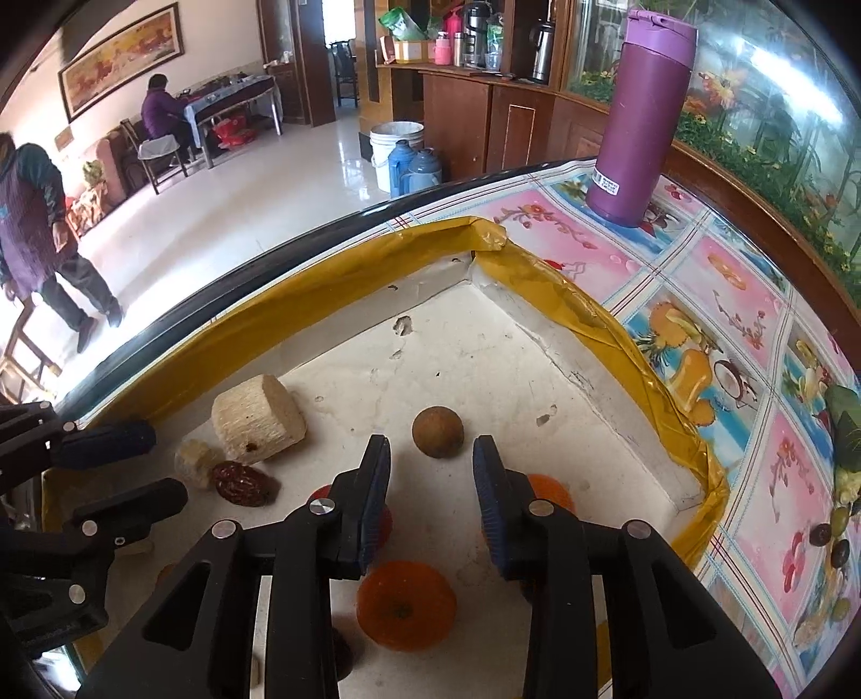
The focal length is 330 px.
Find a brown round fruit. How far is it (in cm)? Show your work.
Location: (437, 432)
Opposite edges: (411, 432), (464, 432)
Size in the image = 464 - 411 = 53 px
Real size: about 2.2 cm
Distance from the camera = focal length * real size / size in the image = 330 * 2.2 / 53 = 13.7 cm
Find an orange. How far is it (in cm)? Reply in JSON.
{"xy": [407, 605], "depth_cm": 8.4}
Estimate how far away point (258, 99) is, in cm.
246.8
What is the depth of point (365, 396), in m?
0.154
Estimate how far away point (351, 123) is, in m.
2.659
